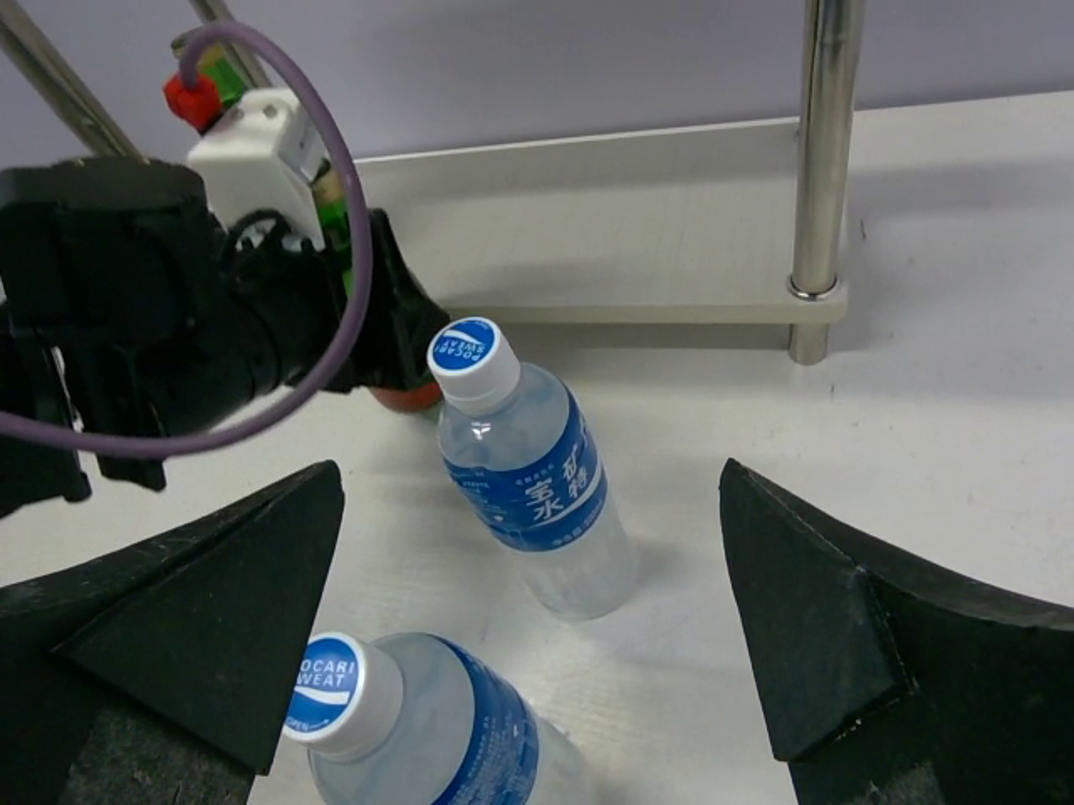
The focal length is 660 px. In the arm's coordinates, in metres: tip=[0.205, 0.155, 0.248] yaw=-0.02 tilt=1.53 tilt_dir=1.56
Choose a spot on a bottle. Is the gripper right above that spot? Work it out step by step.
Bottle: at (516, 443)
Spot straight below the gripper: (667, 718)
Error right in the picture: about -0.030 m
Error up in the picture: about 0.065 m
Picture right, in the arm's axes = (cos(yaw), sin(yaw)) = (cos(-0.02), sin(-0.02)) = (1.000, -0.020)
Picture up, in the arm's axes = (-sin(yaw), cos(yaw)) = (0.020, 1.000)
Move = error right * picture right + error up * picture up = -0.030 * (1.000, -0.020) + 0.065 * (0.020, 1.000) = (-0.029, 0.066) m
Goal = tip + move = (0.205, 0.155) + (-0.029, 0.066) = (0.176, 0.221) m
Distance to move = sqrt((-0.029)^2 + 0.066^2) = 0.072 m
Lined up (within 0.02 m)? 0.072 >= 0.02, so no
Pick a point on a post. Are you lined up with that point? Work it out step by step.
Post: at (818, 168)
Spot straight below the gripper: (667, 718)
Error right in the picture: about 0.118 m
Error up in the picture: about 0.222 m
Picture right, in the arm's axes = (cos(yaw), sin(yaw)) = (cos(-0.02), sin(-0.02)) = (1.000, -0.020)
Picture up, in the arm's axes = (-sin(yaw), cos(yaw)) = (0.020, 1.000)
Move = error right * picture right + error up * picture up = 0.118 * (1.000, -0.020) + 0.222 * (0.020, 1.000) = (0.122, 0.220) m
Goal = tip + move = (0.205, 0.155) + (0.122, 0.220) = (0.327, 0.375) m
Distance to move = sqrt(0.122^2 + 0.220^2) = 0.252 m
Lined up (within 0.02 m)? 0.252 >= 0.02, so no
